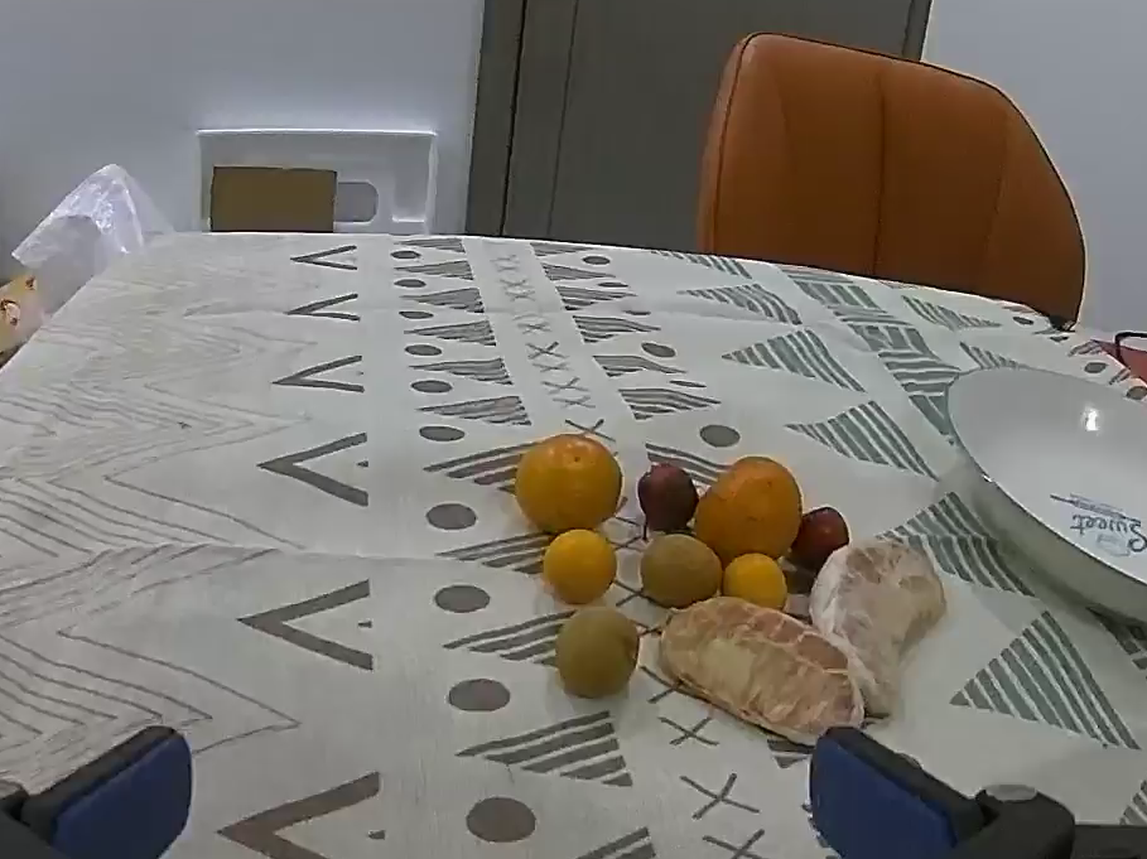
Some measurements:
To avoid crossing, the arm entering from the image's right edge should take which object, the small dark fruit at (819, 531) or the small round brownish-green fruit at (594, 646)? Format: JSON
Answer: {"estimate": "the small dark fruit"}
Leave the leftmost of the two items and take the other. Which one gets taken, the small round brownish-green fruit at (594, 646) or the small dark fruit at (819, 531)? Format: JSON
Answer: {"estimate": "the small dark fruit"}
